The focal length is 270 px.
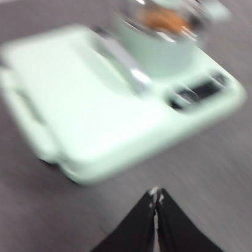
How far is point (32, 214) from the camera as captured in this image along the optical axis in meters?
0.388

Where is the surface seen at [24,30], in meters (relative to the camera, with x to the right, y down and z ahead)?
(-0.223, -0.214, 0.651)

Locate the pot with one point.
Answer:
(160, 44)

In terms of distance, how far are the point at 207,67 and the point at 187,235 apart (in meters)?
0.472

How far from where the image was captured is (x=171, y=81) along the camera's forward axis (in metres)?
0.479

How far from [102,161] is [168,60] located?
20.4cm

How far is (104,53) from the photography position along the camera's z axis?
456 mm

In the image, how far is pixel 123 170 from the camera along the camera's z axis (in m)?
0.434

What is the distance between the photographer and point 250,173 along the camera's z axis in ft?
1.433

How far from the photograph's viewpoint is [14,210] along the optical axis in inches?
15.37

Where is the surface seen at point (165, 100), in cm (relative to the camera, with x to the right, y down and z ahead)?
(6.5, -4.1, 44.7)

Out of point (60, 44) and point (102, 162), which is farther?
point (60, 44)

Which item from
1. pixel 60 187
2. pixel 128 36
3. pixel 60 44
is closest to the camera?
pixel 60 187

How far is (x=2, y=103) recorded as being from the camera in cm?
51.1

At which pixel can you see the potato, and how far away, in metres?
[163, 19], 0.443 metres

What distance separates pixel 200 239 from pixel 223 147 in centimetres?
41.7

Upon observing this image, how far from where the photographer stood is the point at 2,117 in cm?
49.1

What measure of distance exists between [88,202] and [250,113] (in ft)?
1.143

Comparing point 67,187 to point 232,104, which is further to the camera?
point 232,104
